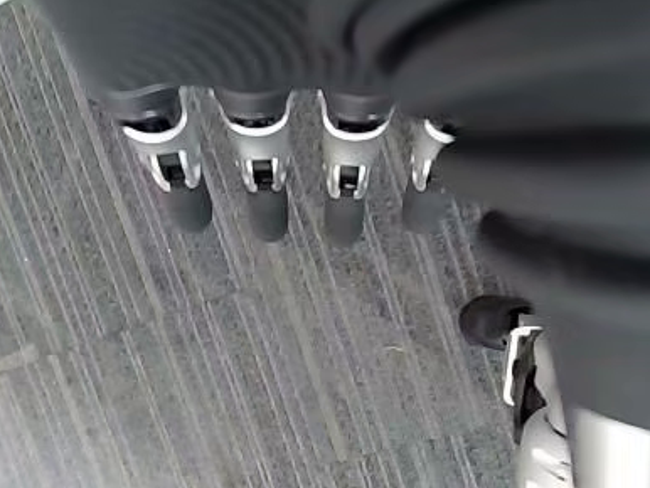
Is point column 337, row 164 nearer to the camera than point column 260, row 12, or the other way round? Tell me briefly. Point column 260, row 12 is the nearer one.
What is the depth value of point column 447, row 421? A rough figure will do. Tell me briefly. 59 cm.
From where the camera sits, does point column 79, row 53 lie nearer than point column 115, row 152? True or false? true
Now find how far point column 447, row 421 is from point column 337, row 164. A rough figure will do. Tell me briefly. They're about 49 cm apart.
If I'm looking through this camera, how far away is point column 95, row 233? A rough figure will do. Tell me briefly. 70 cm, roughly.
